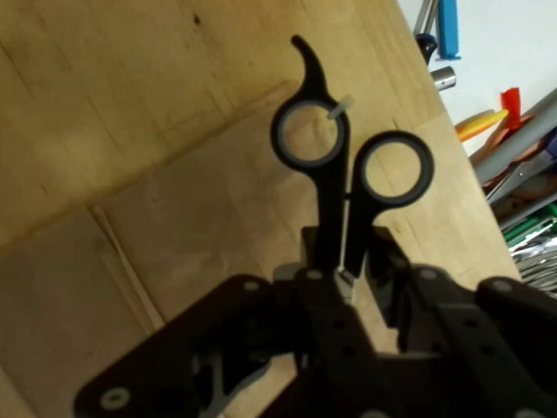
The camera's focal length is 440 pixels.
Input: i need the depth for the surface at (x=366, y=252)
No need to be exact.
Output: 17cm.
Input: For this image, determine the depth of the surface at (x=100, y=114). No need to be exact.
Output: 22cm.
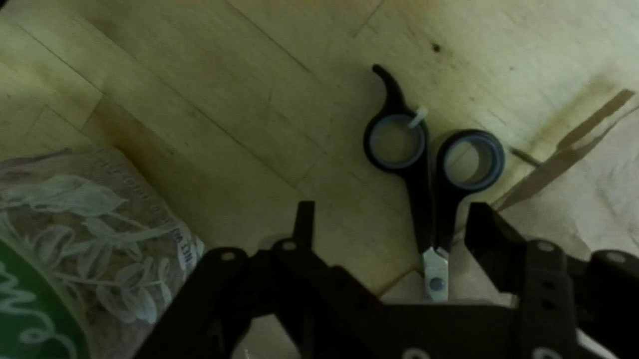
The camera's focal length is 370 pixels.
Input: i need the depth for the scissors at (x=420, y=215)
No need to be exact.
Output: 17cm.
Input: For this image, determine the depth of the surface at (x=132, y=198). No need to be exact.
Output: 15cm.
